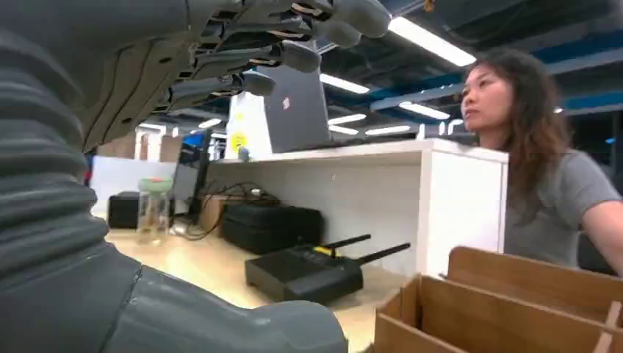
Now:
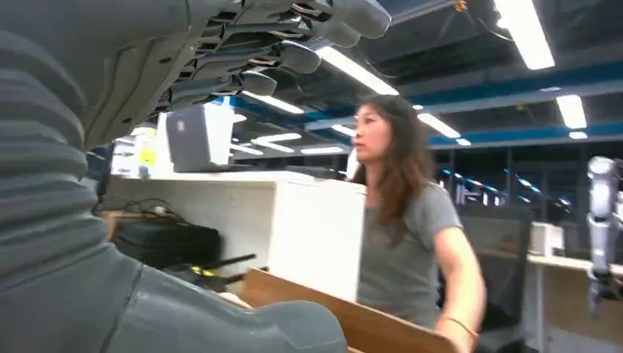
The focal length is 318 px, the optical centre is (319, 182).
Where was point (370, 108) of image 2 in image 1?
[484, 69]
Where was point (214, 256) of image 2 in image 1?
[319, 238]
